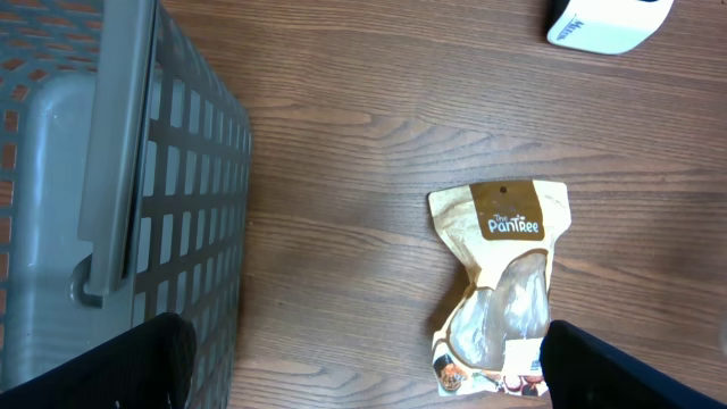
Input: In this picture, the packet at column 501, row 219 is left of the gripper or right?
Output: Right.
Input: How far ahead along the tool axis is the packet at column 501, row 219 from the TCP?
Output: About 26.0cm.
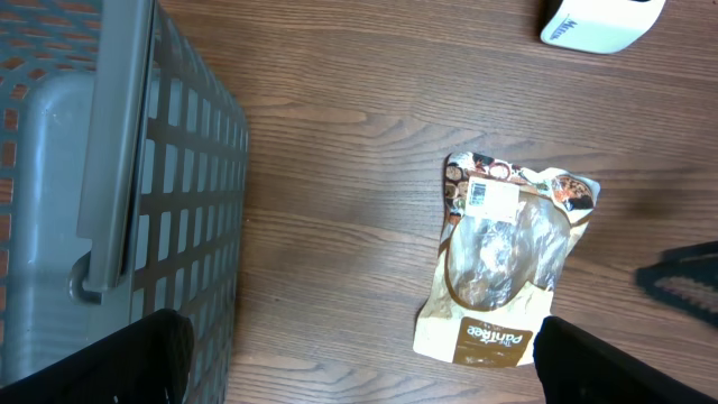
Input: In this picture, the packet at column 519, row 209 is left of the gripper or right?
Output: Right.
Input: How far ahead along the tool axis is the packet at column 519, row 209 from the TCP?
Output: About 27.7cm.
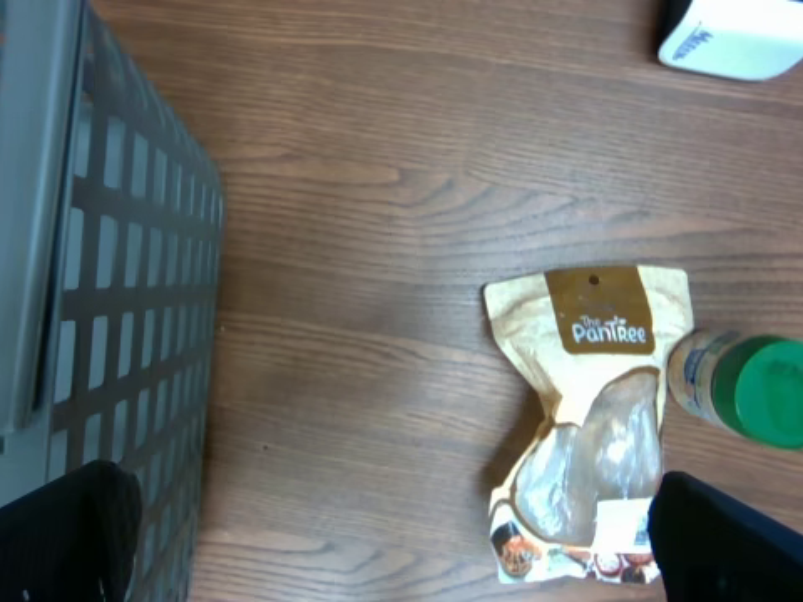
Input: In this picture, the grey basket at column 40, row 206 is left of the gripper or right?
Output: Left.
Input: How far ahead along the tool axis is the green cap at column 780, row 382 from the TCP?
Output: About 19.7cm.
